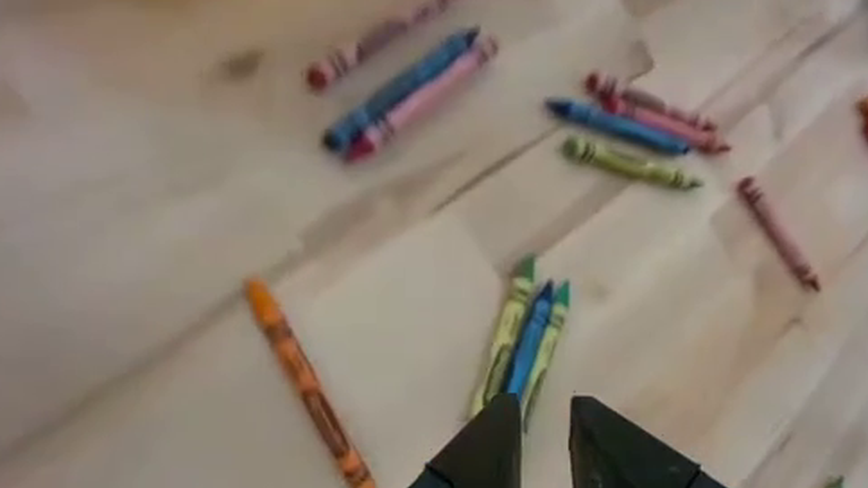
Q: If a robot cleared objects in order of distance from the camera, farthest first, would the red crayon at (789, 252) be cleared before the orange crayon at (264, 305)?
A: yes
Q: Starting at the camera, which would the arm touch after the shorter straight move, the red crayon at (789, 252) or the orange crayon at (264, 305)?
A: the orange crayon
Q: If a scanner swept across the photo starting from its right edge, which would it reach first, the orange crayon at (264, 305) or the red crayon at (789, 252)?
A: the red crayon
Q: If a sheet slid horizontally across the camera's lens and covered the orange crayon at (264, 305) before the blue crayon at (580, 113), which side did it come in from, left or right?
A: left
Q: If a bug swapped left and right in a detector, which object would it wrongly call the left one, the red crayon at (789, 252) or the blue crayon at (580, 113)?
A: the red crayon
